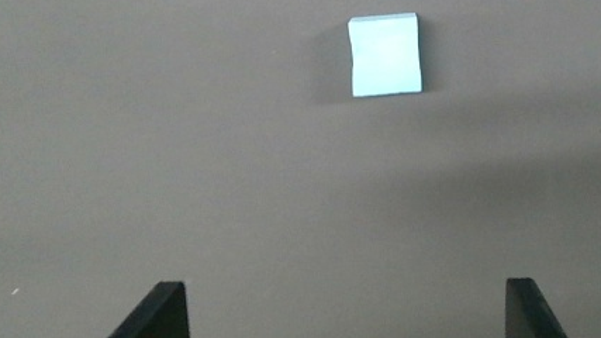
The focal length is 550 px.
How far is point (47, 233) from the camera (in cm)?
55.1
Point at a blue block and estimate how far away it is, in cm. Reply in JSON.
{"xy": [383, 40], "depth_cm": 45.2}
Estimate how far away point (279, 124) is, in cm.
51.9
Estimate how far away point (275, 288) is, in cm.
55.7
